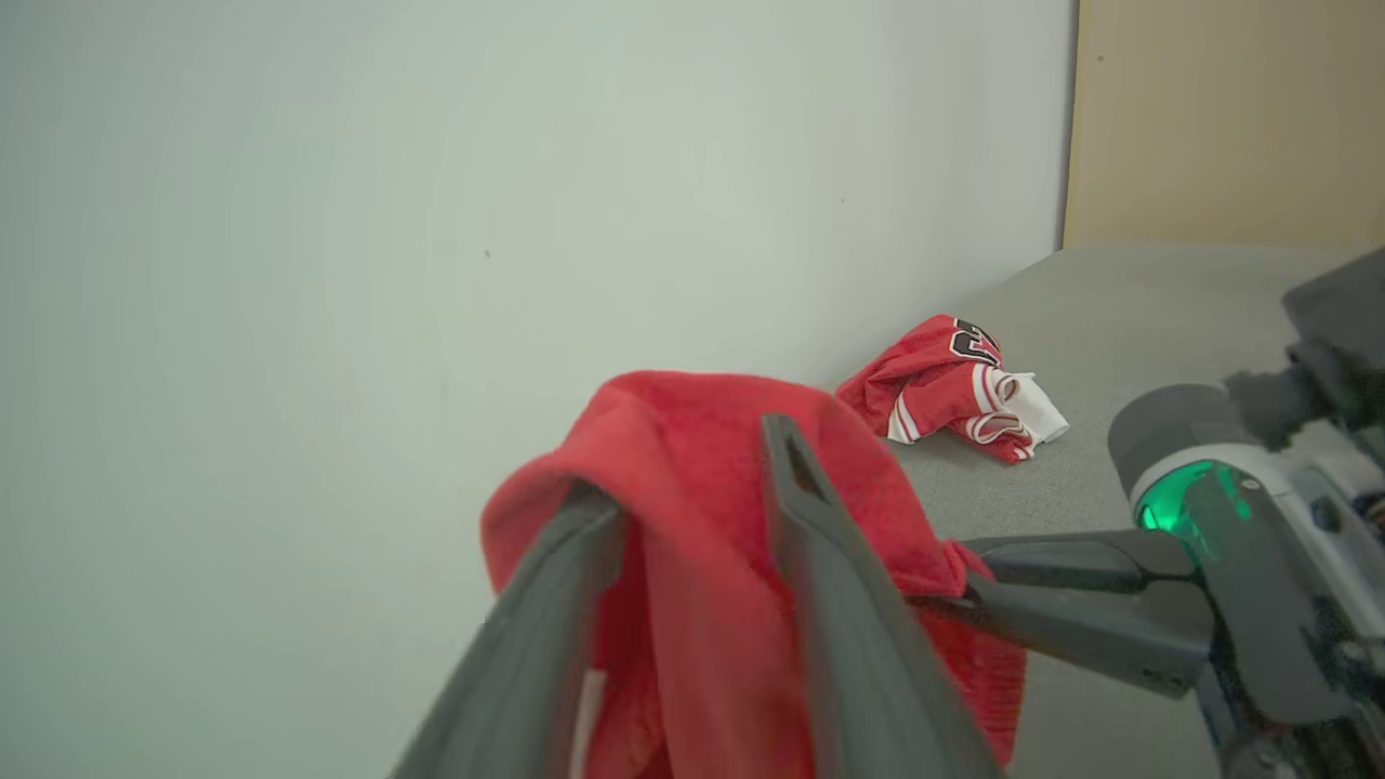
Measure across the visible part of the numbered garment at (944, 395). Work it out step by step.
True size ≈ 15.7 cm
Edges: (892, 346), (1015, 461)
Size in pixels = sqrt((1015 - 892)^2 + (461 - 346)^2) = 168 px
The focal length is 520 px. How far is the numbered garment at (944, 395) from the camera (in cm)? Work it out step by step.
Distance = focal length * true size / size in pixels = 520 * 15.7 / 168 = 48.6 cm
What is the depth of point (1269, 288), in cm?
68.3
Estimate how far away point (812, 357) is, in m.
0.858
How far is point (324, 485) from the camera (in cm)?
47.1
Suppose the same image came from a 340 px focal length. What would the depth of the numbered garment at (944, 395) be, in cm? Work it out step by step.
Distance = focal length * true size / size in pixels = 340 * 15.7 / 168 = 31.8 cm
